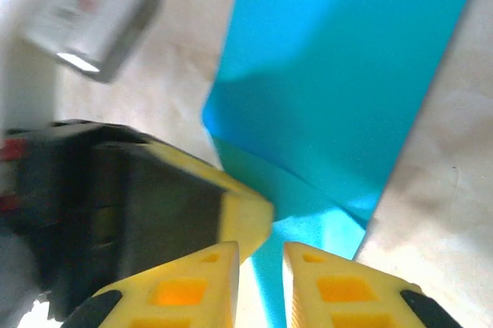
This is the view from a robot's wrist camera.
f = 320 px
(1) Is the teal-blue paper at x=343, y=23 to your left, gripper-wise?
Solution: no
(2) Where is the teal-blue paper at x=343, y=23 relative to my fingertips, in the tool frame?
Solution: right: 3.2 cm / up: 5.9 cm / forward: 6.0 cm
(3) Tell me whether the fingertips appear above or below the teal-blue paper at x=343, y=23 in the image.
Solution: below
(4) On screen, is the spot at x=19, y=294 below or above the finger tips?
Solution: below
